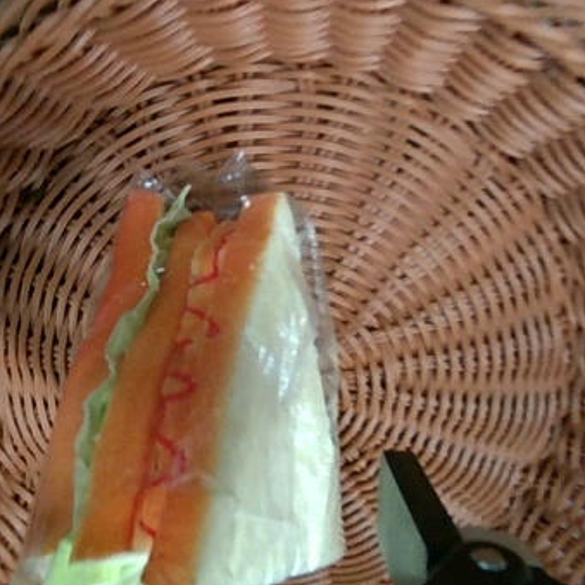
[request] Gripper-to-round reddish-brown wicker basket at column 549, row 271 alignment offset, please. Give it in mm. Reply in plain English.
[reply] The offset is 120 mm right and 32 mm up.
[request] How far does the sandwich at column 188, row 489 sit from the gripper fingertips? Give it in mm. Reply in plain English.
[reply] 32 mm away.
[request] How far forward, along the gripper's axis, is the round reddish-brown wicker basket from the tips of the jaws? Give it in mm. Reply in plain English.
[reply] Approx. 73 mm.
